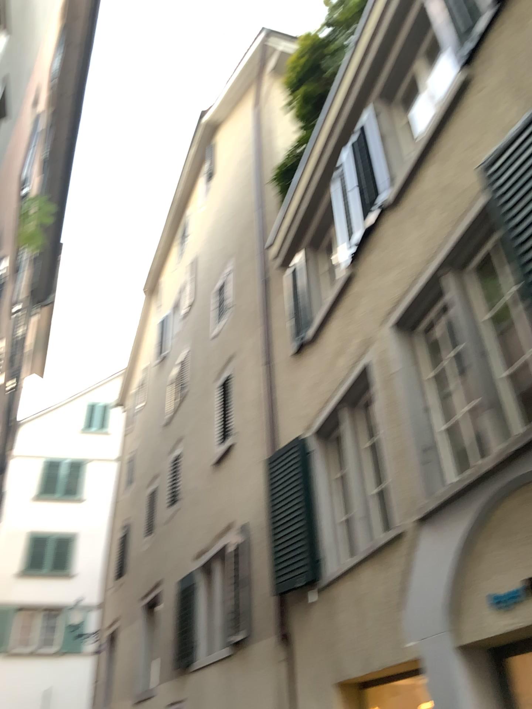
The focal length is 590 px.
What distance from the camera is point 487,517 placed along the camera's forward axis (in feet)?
11.9

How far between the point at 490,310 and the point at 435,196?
3.79ft

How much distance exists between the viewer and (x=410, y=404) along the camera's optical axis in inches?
185

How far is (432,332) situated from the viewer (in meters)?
4.71

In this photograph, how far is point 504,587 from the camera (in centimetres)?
337

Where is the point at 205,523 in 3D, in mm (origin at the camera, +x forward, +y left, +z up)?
(4168, 435, -1198)

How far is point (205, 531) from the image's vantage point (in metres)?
4.08

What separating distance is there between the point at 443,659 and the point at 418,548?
0.71m

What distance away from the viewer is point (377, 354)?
500cm

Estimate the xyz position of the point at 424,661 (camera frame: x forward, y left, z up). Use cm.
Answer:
(410, -108, -213)

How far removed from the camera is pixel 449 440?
4.37 metres

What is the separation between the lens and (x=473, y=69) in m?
4.43

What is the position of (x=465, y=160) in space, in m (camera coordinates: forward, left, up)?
(4.30, -1.43, 1.39)

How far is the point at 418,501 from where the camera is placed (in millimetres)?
4449
